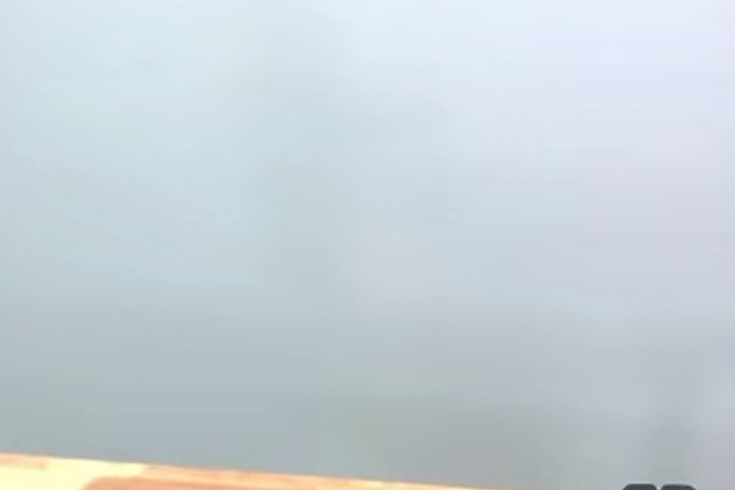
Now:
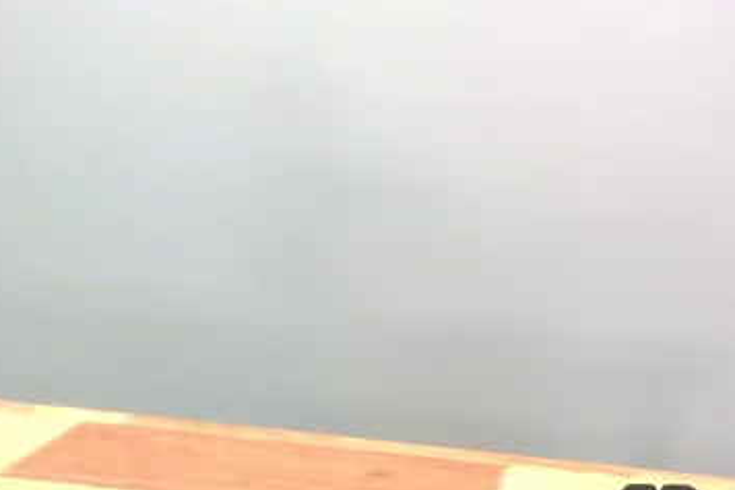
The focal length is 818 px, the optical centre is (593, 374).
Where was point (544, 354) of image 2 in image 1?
[559, 340]
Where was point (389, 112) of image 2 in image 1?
[387, 100]
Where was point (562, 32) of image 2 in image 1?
[564, 7]
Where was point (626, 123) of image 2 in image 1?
[635, 100]
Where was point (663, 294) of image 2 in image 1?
[680, 276]
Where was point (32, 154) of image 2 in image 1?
[23, 158]
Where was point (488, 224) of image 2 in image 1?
[496, 211]
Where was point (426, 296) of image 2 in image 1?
[436, 287]
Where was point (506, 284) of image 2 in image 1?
[518, 271]
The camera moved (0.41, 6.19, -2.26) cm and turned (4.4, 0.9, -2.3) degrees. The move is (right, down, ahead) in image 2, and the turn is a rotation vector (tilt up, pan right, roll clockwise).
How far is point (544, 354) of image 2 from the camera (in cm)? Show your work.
Match in image 1: (559, 340)
Lens distortion: small
With the camera's turn undone = (559, 340) rotated by (-4.4, -0.9, 2.3) degrees = (546, 401)
Parallax in y = 401 − 354 = 47 px
Pixels from centre = 401 − 374 = 27 px
Depth = (focal length × move down − pixels from centre × move ahead) ÷ parallax = (818 × 6.19 − 27 × (-2.26)) ÷ 47 = (5063.42 − (-61.02)) ÷ 47 = 5124.44 ÷ 47 = 109.0 cm
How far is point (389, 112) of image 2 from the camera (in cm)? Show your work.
Match in image 1: (387, 100)
Lens distortion: small
With the camera's turn undone = (387, 100) rotated by (-4.4, -0.9, 2.3) degrees = (388, 159)
Parallax in y = 159 − 112 = 47 px
Pixels from centre = 159 − 374 = -215 px
Depth = (focal length × move down − pixels from centre × move ahead) ÷ parallax = (818 × 6.19 − (-215) × (-2.26)) ÷ 47 = (5063.42 − 485.9) ÷ 47 = 4577.52 ÷ 47 = 97.4 cm
